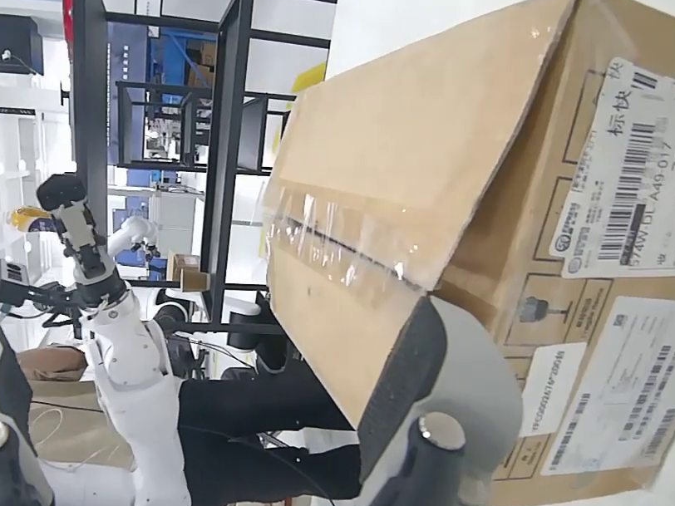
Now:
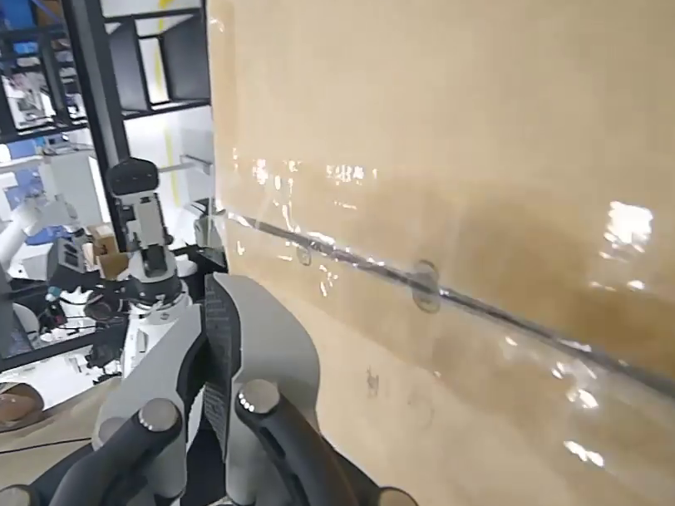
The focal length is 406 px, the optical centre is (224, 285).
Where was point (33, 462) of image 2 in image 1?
[82, 409]
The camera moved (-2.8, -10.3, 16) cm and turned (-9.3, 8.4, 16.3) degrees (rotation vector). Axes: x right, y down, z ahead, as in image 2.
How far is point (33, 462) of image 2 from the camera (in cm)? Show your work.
In image 1: (82, 409)
Lens distortion: small
With the camera's turn undone = (82, 409) rotated by (9.3, -8.4, -16.3) degrees = (53, 389)
Parallax in y = 389 - 462 = -73 px
Pixels from centre = 389 - 285 = 104 px
Depth = (focal length · move down - pixels from centre · move ahead) / parallax = (406 · (-10.3) - 104 · 16) / (-73) = (-4181.8 - 1664) / (-73) = -5845.8 / (-73) = 80.1 cm
